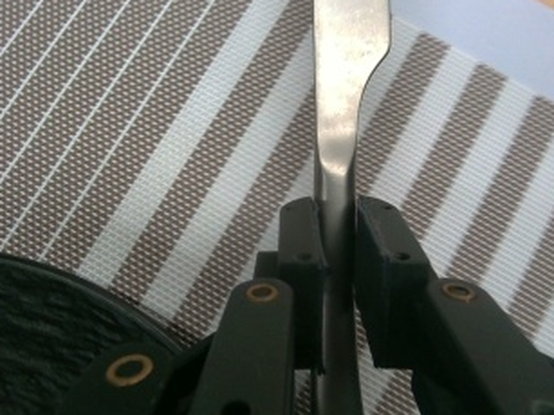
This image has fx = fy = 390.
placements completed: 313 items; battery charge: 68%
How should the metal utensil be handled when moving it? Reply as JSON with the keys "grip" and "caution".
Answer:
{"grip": "hold it firmly by the handle", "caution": "move it slowly so it doesn't slip or hit anything nearby"}
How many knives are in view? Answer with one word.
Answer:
One
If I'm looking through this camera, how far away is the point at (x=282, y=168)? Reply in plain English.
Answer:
Roughly 5.1 in.
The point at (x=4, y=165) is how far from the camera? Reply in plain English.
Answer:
About 5.2 in from the camera.
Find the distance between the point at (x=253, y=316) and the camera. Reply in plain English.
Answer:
Depth: 2.5 in.
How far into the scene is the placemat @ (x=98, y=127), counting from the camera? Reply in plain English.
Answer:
The camera is 5.2 in from the placemat @ (x=98, y=127).
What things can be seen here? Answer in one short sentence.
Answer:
A metal knife, black gripper fingers, a striped woven mat and part of a dark round dish are in view.
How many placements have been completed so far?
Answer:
So far, 313 items have been placed.
